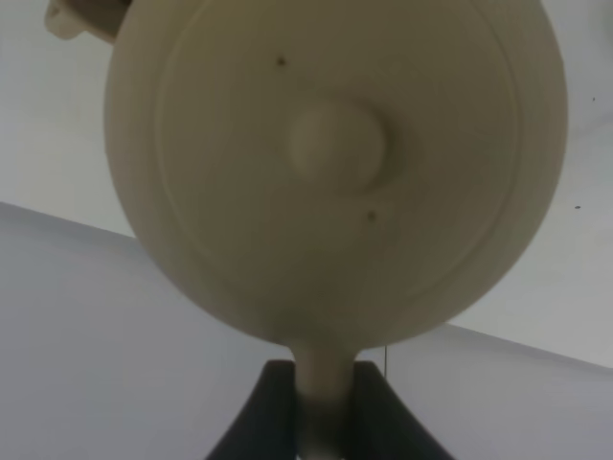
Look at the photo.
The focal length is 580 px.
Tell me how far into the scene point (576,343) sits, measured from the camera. About 0.450 m.
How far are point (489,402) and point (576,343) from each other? roughly 0.080 m
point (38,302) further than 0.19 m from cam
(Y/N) Y.
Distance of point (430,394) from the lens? It's 0.437 m away.
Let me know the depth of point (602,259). That's 0.353 m.
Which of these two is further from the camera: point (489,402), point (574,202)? That would be point (489,402).
